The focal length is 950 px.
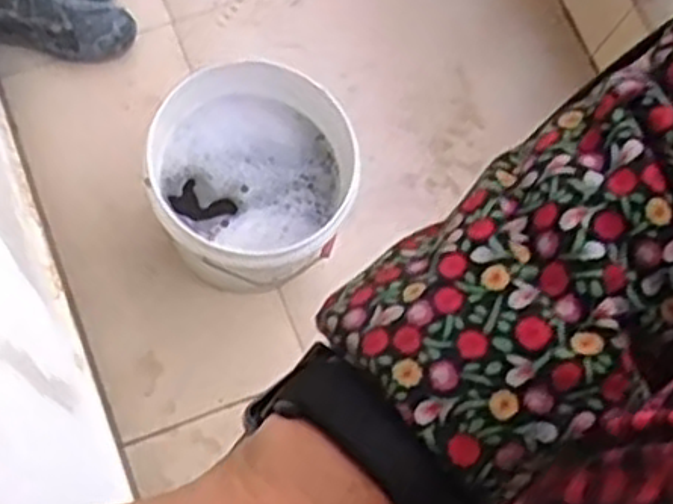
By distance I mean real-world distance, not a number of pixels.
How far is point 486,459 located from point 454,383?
0.078 ft

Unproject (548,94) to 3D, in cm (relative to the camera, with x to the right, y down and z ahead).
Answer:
(33.6, -25.3, 158.4)

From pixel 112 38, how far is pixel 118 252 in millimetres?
337

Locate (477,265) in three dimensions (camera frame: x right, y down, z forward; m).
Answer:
(0.043, 0.004, 0.306)

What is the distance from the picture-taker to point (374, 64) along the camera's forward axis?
60.46 inches

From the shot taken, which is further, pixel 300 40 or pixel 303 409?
pixel 300 40

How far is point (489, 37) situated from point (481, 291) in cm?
134.8

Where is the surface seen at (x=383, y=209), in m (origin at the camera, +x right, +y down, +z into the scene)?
(0.068, -0.064, 1.458)

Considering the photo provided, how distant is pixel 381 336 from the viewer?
29.8cm

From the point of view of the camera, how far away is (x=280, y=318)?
4.620 feet

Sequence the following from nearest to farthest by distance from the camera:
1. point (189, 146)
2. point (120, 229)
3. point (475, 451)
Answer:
point (475, 451) < point (189, 146) < point (120, 229)

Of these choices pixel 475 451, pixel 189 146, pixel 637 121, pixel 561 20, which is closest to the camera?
pixel 475 451

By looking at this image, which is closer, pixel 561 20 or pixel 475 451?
pixel 475 451

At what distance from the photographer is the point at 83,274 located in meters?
1.393

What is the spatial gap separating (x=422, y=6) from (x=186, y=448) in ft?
2.653

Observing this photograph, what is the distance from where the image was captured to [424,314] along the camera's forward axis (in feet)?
0.981

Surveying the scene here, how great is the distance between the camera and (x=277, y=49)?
1.550m

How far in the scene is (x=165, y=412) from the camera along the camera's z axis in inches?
52.53

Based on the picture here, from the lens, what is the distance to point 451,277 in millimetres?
304

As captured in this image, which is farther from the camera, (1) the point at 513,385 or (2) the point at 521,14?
(2) the point at 521,14

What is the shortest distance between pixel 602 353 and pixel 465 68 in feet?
4.318

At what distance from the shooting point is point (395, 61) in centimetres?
154.0

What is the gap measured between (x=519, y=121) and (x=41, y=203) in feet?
2.466
